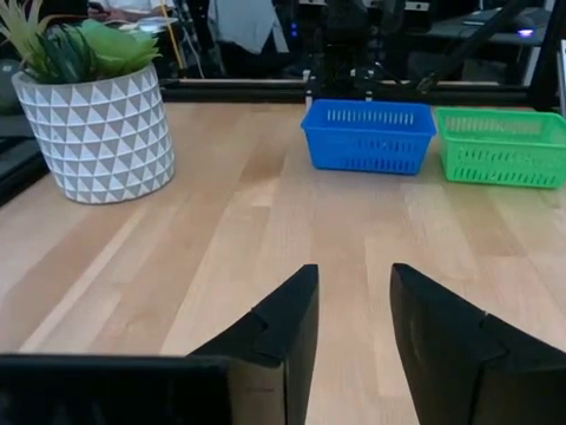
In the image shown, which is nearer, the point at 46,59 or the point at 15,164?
the point at 46,59

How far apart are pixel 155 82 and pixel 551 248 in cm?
42.2

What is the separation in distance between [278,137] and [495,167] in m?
0.297

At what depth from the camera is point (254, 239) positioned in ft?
1.157

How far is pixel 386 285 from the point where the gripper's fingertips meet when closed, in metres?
0.201

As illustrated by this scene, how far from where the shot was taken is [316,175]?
1.497 ft

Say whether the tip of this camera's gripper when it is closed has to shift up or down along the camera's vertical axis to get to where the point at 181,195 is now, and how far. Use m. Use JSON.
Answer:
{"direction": "up", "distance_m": 0.039}

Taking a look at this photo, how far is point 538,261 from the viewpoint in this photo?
12.08 inches

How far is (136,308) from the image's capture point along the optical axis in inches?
11.61

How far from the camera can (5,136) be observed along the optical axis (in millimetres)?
2889

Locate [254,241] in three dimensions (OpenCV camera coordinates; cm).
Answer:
(-2.5, 2.6, 34.9)

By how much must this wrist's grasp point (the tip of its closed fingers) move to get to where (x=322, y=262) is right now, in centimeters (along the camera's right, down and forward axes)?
(1.6, 2.2, 21.3)

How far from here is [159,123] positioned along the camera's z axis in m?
0.425

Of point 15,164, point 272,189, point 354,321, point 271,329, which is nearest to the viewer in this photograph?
point 271,329

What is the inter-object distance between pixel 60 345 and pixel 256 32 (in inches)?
116.13

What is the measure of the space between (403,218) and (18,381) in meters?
0.365

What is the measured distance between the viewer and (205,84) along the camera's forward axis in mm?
763

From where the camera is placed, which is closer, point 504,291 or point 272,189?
point 504,291

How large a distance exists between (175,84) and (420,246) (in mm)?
615

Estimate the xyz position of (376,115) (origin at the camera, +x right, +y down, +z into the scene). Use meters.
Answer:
(0.128, -0.132, 0.511)

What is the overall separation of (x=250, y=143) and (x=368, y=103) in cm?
17.3

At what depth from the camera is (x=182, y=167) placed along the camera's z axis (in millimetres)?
491

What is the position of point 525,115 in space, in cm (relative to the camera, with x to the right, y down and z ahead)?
(30.5, -12.3, 45.8)

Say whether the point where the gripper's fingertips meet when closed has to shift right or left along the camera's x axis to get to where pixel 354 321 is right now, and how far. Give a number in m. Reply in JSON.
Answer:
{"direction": "right", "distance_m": 0.034}

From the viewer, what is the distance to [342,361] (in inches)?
9.65

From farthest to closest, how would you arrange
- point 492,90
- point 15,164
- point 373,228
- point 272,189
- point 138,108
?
point 492,90
point 15,164
point 272,189
point 138,108
point 373,228

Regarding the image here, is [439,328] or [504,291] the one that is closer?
[439,328]
